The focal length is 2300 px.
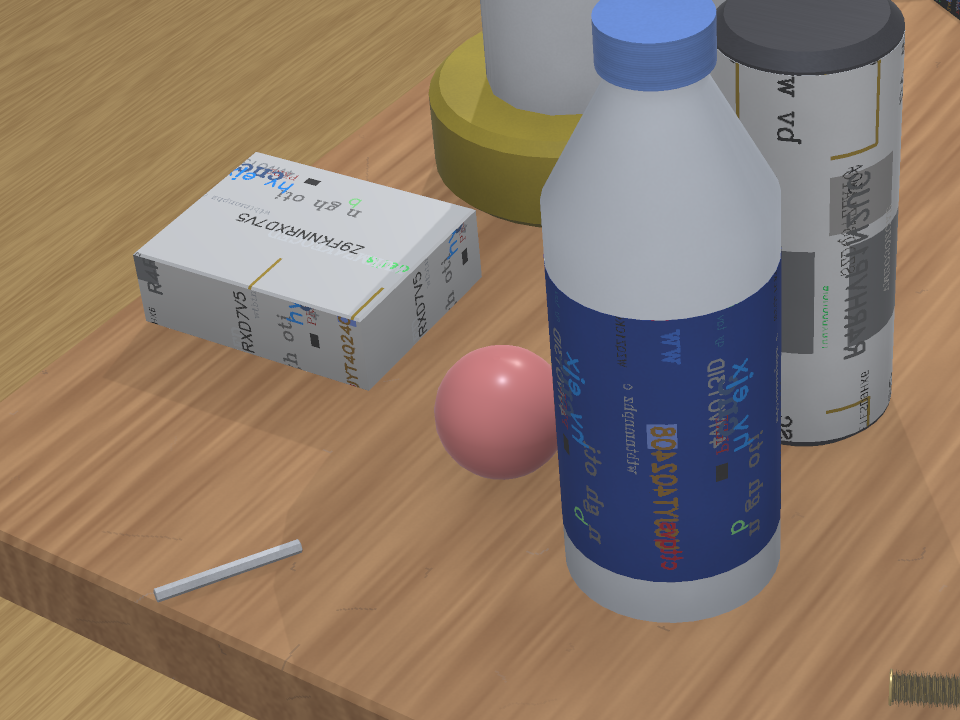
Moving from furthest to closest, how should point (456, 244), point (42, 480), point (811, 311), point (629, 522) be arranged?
point (456, 244) > point (42, 480) > point (811, 311) > point (629, 522)

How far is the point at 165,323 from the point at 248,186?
5.5 centimetres

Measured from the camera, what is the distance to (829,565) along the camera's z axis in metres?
0.645

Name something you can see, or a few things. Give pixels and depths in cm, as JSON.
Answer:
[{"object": "ball", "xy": [498, 412], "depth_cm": 66.0}, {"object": "can", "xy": [833, 193], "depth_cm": 63.0}]

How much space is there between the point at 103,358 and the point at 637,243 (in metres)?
0.251

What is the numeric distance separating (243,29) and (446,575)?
6.373ft

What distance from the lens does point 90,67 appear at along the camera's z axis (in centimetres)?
248.9

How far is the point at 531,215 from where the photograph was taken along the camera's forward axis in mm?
787

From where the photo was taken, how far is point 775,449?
618 millimetres

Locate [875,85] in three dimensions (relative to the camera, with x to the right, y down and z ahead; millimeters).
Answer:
(106, -73, 615)

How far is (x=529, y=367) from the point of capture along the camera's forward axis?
66.7 centimetres

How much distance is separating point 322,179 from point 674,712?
253 mm

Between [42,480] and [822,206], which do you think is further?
[42,480]

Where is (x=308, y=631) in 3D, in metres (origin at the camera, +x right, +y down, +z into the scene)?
(-0.048, 0.075, 0.639)

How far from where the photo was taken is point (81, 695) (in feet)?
5.615

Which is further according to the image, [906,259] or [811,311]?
[906,259]

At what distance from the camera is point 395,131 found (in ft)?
2.798

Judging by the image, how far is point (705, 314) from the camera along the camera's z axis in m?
0.571
